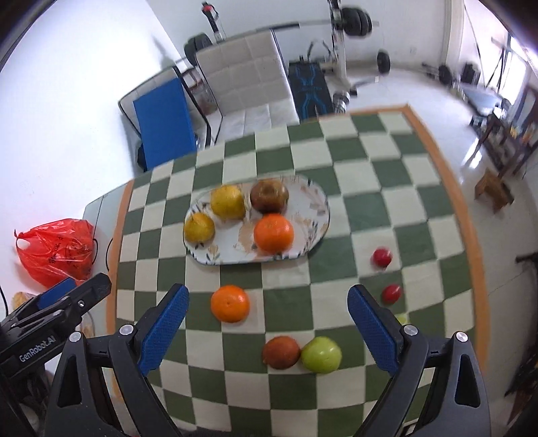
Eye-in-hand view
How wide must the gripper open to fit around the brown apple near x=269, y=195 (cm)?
6.4cm
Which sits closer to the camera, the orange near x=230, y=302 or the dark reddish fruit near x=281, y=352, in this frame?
The dark reddish fruit
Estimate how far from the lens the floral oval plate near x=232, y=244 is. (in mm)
372mm
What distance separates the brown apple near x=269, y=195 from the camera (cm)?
32.6cm
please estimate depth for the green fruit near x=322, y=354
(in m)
0.239m
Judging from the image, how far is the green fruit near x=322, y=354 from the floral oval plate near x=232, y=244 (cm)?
23.9cm
